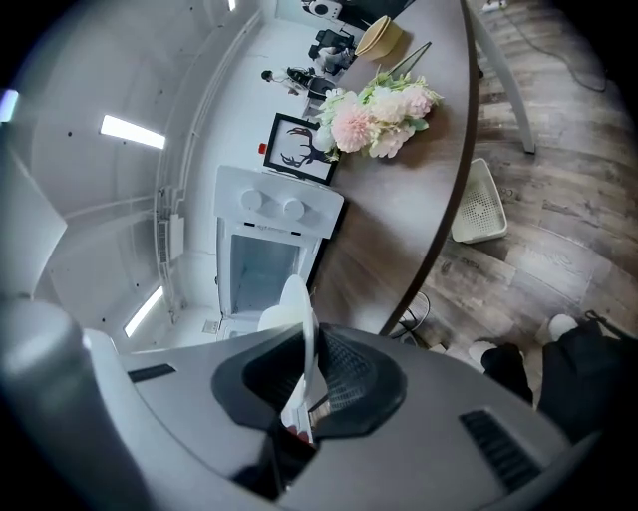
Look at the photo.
the spot at pixel (323, 149) range from camera (cm) = 37.5
the spot at pixel (390, 239) range from camera (cm) = 18.8
the spot at pixel (332, 141) range from camera (cm) = 28.9
the spot at pixel (203, 138) range from camera (cm) = 223.6
